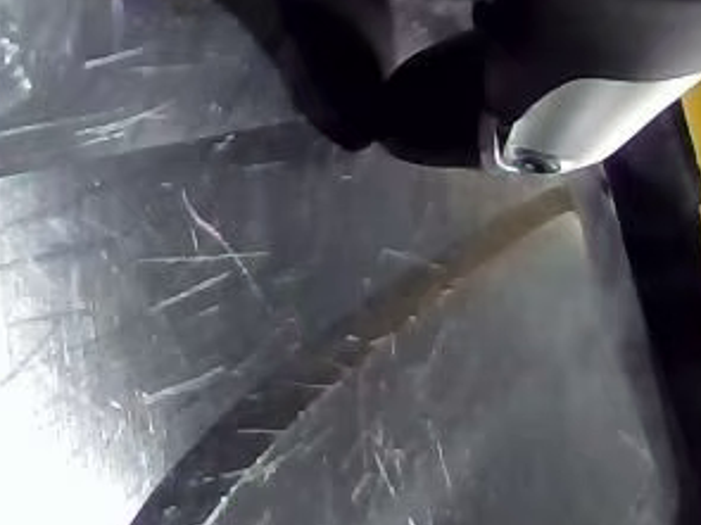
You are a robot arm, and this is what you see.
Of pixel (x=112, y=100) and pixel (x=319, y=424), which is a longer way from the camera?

pixel (x=319, y=424)

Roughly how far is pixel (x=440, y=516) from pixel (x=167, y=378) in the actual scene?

5.7 cm

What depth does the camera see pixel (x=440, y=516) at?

12.2 cm

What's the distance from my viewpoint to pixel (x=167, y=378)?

8.5 cm

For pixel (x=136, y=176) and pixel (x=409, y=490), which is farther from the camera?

pixel (x=409, y=490)

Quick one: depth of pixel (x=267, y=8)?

8.8 cm

